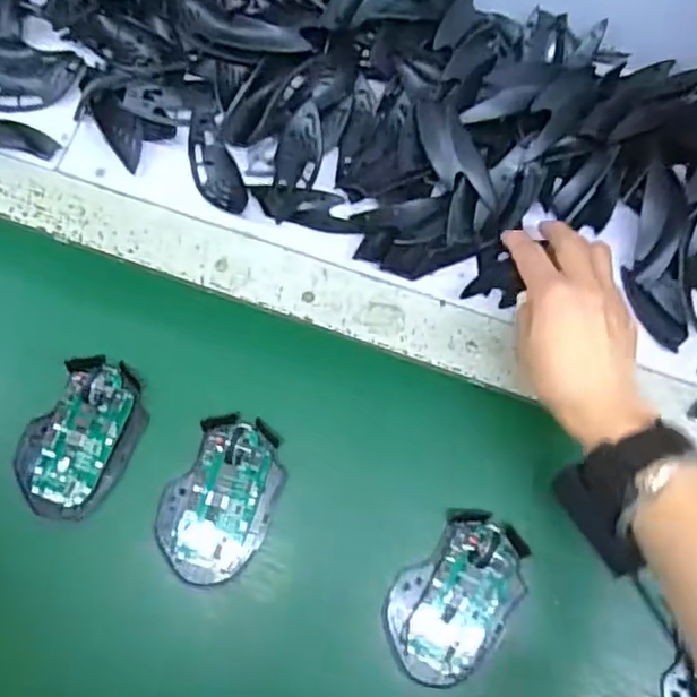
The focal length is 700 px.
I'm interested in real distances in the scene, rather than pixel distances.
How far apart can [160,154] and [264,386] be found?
334 millimetres

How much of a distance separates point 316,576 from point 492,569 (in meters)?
0.376

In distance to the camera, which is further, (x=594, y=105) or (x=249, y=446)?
(x=594, y=105)

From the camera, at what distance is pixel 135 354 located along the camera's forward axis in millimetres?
737

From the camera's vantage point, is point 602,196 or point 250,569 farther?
point 602,196

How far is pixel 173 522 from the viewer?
48.3cm

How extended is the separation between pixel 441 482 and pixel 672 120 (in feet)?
1.447

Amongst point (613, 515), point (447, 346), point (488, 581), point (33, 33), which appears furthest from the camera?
point (33, 33)

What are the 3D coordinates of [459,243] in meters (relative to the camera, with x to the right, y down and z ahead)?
(0.082, -0.077, 0.524)

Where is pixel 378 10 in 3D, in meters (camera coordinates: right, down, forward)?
(0.023, -0.265, 0.554)

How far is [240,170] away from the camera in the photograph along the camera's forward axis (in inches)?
21.78

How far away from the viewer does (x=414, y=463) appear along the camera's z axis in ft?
2.672

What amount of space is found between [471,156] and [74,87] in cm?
32.3

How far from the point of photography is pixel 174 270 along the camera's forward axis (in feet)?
1.758

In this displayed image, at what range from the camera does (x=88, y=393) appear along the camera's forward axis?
1.574ft

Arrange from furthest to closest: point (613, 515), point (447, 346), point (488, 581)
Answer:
point (447, 346), point (488, 581), point (613, 515)

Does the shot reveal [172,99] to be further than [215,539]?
Yes

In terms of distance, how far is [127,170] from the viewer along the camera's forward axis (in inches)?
21.79

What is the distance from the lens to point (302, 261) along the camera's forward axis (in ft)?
1.763

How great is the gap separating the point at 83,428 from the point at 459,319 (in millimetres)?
284

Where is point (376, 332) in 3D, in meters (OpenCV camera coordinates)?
(0.021, -0.012, 0.526)

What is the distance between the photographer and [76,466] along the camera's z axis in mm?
484

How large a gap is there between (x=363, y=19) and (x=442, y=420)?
1.430 feet
